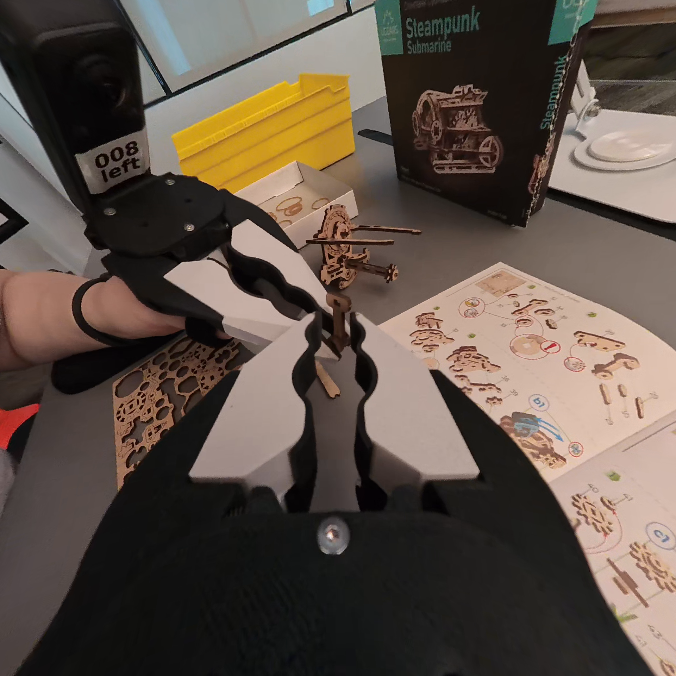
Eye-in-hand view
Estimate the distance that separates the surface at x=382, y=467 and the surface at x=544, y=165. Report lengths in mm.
A string stretched from the surface at x=382, y=467 to the surface at x=544, y=165 would measure 287mm.
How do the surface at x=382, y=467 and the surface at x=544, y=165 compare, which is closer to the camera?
The surface at x=382, y=467 and the surface at x=544, y=165 differ in depth, and the closer of them is the surface at x=382, y=467.
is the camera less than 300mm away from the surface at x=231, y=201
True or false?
True
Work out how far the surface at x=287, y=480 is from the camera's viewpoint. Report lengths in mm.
In camera coordinates, the surface at x=287, y=480 has a depth of 72mm.
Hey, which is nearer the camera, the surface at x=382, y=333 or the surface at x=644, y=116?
Between the surface at x=382, y=333 and the surface at x=644, y=116, the one that comes first in depth is the surface at x=382, y=333.
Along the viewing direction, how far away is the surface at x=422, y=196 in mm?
The surface at x=422, y=196 is at a depth of 357mm.
